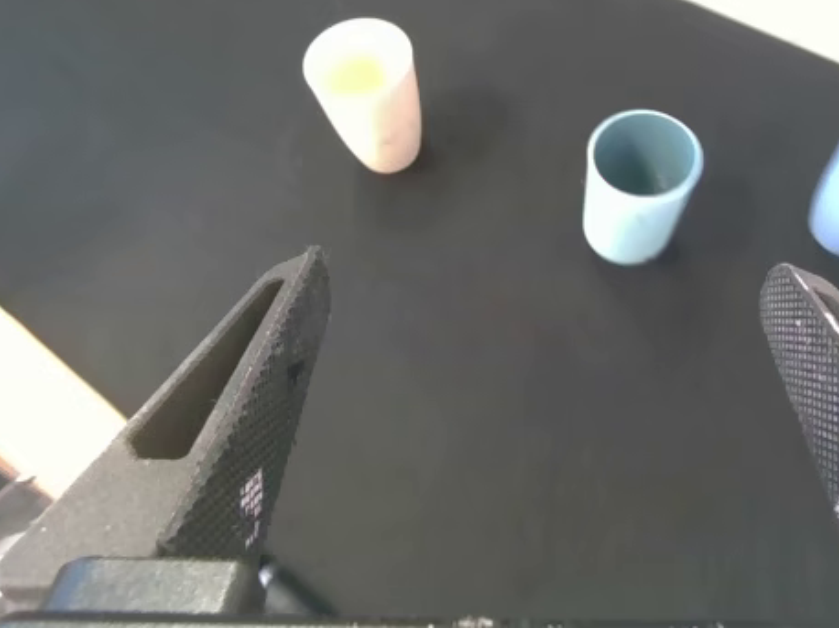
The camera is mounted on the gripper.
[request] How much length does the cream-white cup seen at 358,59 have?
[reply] 11.3 centimetres
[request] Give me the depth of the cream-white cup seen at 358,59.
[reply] 44.7 centimetres
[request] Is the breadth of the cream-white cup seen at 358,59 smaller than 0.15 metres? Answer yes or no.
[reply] yes
